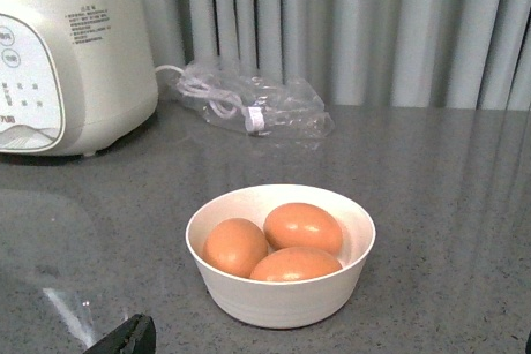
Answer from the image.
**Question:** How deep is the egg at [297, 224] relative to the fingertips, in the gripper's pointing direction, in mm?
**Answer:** Around 194 millimetres to go.

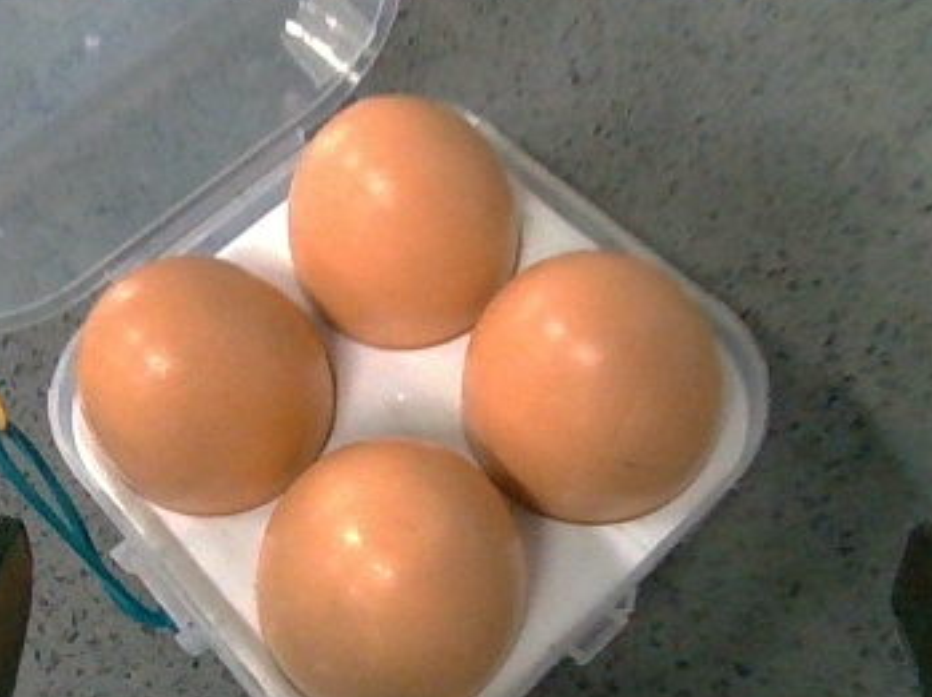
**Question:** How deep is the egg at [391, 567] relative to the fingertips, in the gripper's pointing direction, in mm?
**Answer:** Around 34 millimetres to go.

